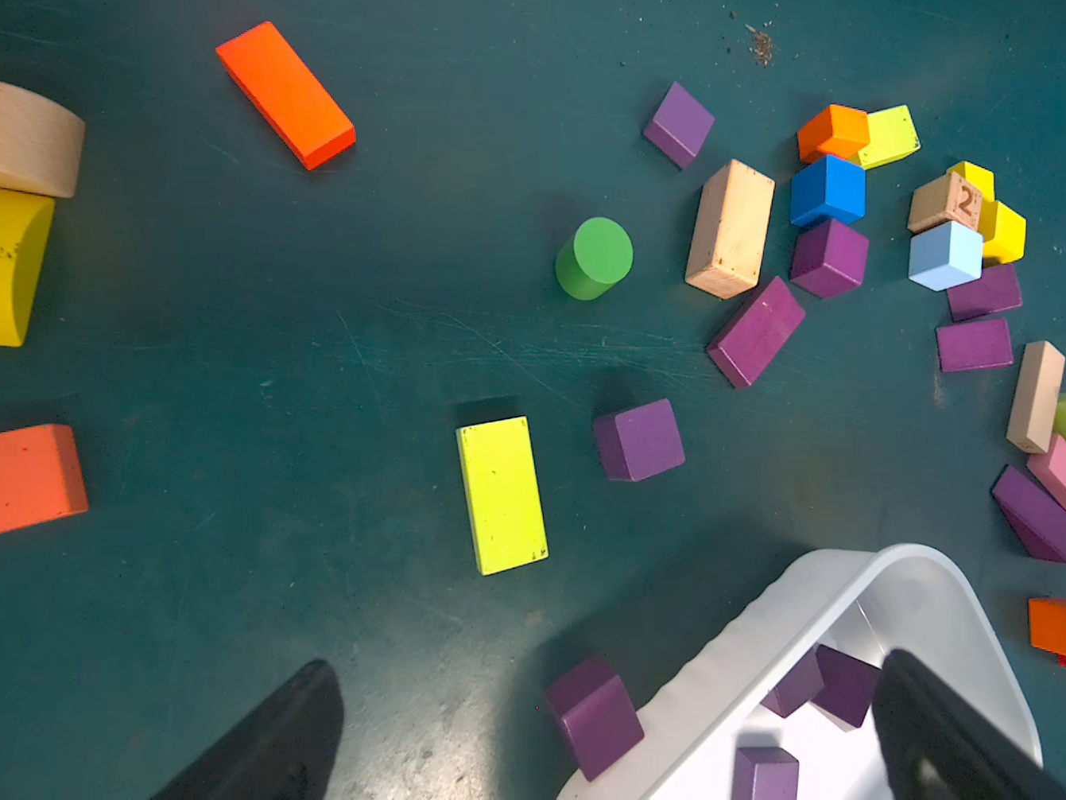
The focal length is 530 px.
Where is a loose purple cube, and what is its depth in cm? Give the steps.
Position in the image: (638, 438)
Endpoints: (600, 454), (679, 432)
Apparent span = √((679 − 600)² + (454 − 432)²) = 82 px
Real span ≈ 3.8 cm
Distance = focal length × real span / apparent span = 530 × 3.8 / 82 = 24.6 cm
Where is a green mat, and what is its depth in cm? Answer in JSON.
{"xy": [349, 342], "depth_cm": 22.8}
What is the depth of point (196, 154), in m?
0.215
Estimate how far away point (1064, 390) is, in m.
0.417
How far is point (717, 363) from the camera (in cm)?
29.2
